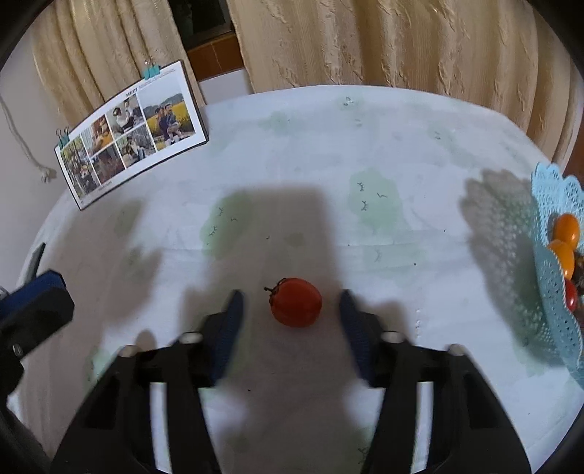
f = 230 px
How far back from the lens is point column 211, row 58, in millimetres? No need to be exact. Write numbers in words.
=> four hundred sixty-six millimetres
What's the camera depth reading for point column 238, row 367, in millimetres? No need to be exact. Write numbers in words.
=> one hundred ten millimetres
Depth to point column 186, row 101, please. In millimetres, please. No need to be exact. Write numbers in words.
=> two hundred fifty-three millimetres
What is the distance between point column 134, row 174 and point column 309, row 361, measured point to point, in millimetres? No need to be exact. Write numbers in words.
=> three hundred fifty-nine millimetres
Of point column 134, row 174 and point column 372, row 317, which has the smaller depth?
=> point column 372, row 317
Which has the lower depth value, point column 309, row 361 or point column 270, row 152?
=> point column 309, row 361
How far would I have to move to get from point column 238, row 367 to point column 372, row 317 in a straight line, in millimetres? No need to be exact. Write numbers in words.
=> seventy-nine millimetres
